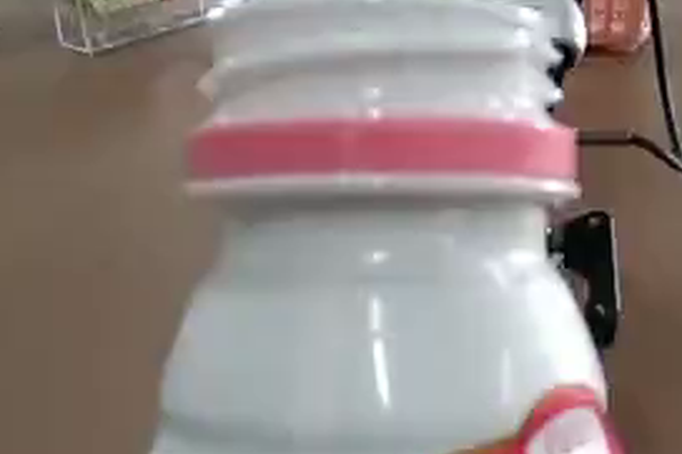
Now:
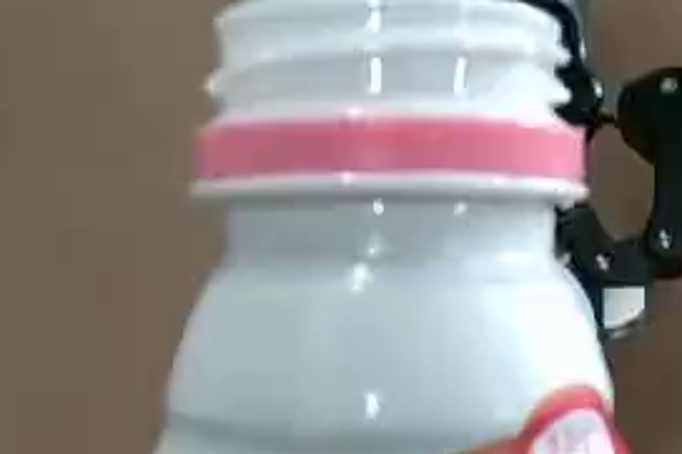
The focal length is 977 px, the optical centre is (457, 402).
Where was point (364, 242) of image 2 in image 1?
moved
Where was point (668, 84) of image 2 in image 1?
[593, 221]
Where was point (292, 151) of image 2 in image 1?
moved
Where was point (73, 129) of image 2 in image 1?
[149, 297]
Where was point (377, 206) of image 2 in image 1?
moved
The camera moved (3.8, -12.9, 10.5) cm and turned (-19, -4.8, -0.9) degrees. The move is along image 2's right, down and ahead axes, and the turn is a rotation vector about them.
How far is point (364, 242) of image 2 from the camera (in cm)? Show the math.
Match in image 1: it moved, so can't triangulate
Depth by eye ≈ 8.8 cm
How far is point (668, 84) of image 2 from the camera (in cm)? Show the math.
Match in image 1: (593, 221)
Lens distortion: small
Without the rotation = (593, 221) rotated by (19, 4.8, 0.9) degrees = (708, -154)
Parallax in y = -154 − 84 = -238 px
Pixels from centre = -154 − 402 = -556 px
Depth = (focal length × move down − pixels from centre × move ahead) / parallax = (977 × (-12.9) − (-556) × 10.5) / (-238) = (-12603.3 − (-5838)) / (-238) = -6765.3 / (-238) = 28.4 cm
